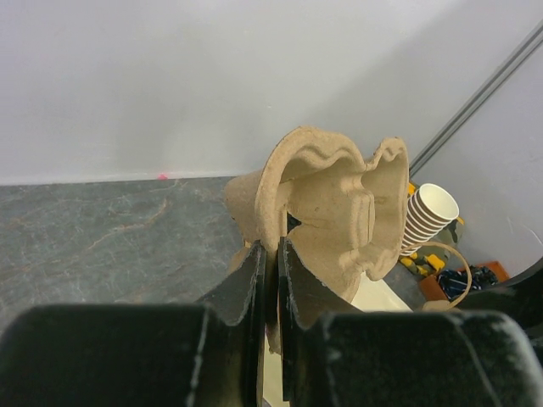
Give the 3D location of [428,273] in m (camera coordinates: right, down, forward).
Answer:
(0.370, 0.168, 0.808)

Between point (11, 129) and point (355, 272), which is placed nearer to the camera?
point (355, 272)

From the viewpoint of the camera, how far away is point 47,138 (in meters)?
0.576

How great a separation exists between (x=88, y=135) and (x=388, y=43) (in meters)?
0.599

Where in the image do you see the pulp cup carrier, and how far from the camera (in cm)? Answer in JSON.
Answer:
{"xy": [335, 208], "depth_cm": 20.1}

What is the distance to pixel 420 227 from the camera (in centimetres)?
66.0

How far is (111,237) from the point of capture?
61.7 centimetres

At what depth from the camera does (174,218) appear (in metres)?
0.687

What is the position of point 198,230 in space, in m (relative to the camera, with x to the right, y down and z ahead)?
(-0.162, 0.053, 0.689)

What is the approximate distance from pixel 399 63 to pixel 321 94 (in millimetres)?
182

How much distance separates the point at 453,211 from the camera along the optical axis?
643 millimetres

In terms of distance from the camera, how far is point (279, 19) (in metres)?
0.545

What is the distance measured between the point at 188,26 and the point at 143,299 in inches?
17.77

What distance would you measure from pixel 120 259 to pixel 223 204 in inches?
9.58

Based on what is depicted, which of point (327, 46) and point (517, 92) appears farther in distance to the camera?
point (517, 92)

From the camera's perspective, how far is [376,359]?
3.1 centimetres

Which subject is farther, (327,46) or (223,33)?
(327,46)

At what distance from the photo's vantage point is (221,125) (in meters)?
0.687
